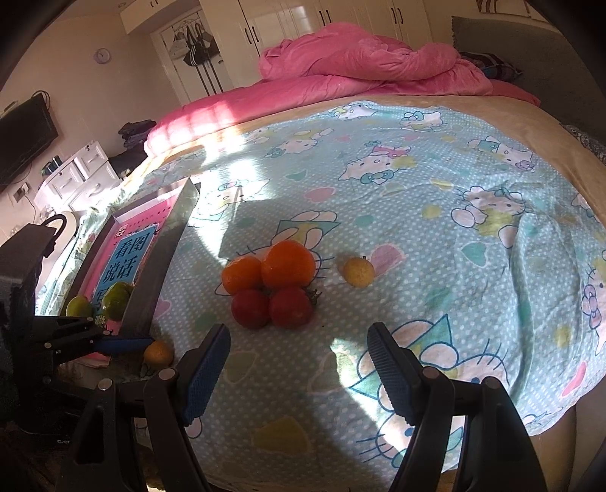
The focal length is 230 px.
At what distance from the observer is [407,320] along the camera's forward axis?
0.137m

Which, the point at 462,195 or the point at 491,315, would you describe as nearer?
the point at 491,315

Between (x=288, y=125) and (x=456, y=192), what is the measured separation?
0.407m

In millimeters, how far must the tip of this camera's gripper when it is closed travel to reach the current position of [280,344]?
38

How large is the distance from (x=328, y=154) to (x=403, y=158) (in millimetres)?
113

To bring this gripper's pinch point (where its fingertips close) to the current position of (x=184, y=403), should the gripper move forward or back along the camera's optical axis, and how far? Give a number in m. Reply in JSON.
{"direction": "back", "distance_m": 0.069}

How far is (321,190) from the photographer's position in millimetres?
262

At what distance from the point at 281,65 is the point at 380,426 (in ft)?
3.413

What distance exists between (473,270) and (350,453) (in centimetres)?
15.3

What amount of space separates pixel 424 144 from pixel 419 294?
26.5 cm

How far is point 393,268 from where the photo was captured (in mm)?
167

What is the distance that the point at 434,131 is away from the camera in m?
0.311

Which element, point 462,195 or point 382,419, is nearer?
point 382,419

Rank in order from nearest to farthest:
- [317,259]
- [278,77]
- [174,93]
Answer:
[317,259] → [278,77] → [174,93]

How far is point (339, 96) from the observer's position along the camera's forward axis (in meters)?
0.603

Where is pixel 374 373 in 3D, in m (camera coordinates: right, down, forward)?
(0.045, 0.065, 0.124)

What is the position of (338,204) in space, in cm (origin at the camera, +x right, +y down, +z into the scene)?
(4.0, -6.4, 23.8)

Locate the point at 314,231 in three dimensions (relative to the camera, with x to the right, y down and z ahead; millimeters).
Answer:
(13, -32, 222)

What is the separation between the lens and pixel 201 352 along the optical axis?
0.087 meters

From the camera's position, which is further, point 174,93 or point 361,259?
point 174,93

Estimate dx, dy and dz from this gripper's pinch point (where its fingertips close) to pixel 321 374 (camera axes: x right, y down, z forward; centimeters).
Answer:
(1.2, 3.2, 0.5)

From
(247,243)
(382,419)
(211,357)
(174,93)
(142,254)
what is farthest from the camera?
(174,93)

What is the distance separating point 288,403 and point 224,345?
61 mm

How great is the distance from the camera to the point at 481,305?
124 mm

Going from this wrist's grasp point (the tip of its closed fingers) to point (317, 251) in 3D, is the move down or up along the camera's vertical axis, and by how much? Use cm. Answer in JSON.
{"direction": "up", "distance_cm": 4.8}

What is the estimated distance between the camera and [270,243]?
0.756 feet

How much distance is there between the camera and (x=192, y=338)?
0.596ft
